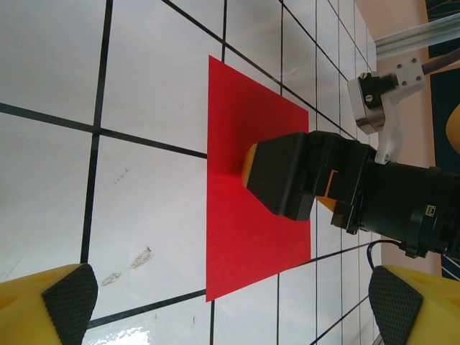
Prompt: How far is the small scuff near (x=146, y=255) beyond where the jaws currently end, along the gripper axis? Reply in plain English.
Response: Roughly 0.062 metres.

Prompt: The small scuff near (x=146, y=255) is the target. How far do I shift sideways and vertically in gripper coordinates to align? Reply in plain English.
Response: The gripper should go 0.051 metres left and 0.048 metres down.

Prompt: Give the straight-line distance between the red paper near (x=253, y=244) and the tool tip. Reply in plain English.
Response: Estimated at 0.169 metres.

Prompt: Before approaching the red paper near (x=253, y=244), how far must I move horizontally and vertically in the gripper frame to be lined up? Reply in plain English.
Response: The in-plane displacement from the gripper axis to the red paper near (x=253, y=244) amounts to 0.020 metres right and 0.100 metres down.

